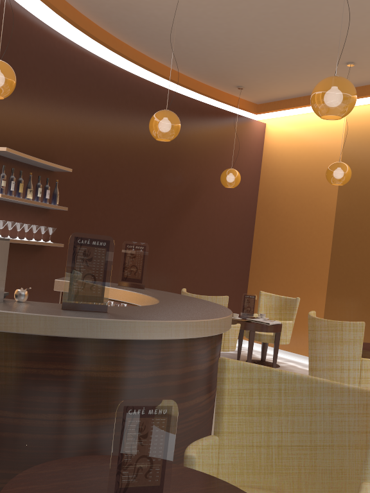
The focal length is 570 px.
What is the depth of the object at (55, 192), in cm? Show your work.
Opposite edges: (57, 179), (53, 204)
Actual size ≈ 29.1 cm
Apparent size = √((57 − 53)² + (204 − 179)²) = 25 px
Depth = focal length × actual size / apparent size = 570 × 29.1 / 25 = 663.5 cm
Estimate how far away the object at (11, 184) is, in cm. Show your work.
Opposite edges: (13, 168), (10, 196)
Actual size ≈ 28.6 cm
Apparent size = √((13 − 10)² + (196 − 168)²) = 28 px
Depth = focal length × actual size / apparent size = 570 × 28.6 / 28 = 582.2 cm
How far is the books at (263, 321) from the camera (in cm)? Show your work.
Opposite edges: (247, 318), (281, 323)
Actual size ≈ 44.8 cm
Apparent size = √((281 − 247)² + (323 − 318)²) = 34 px
Depth = focal length × actual size / apparent size = 570 × 44.8 / 34 = 751.1 cm
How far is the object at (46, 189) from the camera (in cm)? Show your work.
Opposite edges: (48, 178), (45, 203)
Actual size ≈ 28.7 cm
Apparent size = √((48 − 45)² + (203 − 178)²) = 25 px
Depth = focal length × actual size / apparent size = 570 × 28.7 / 25 = 654.4 cm
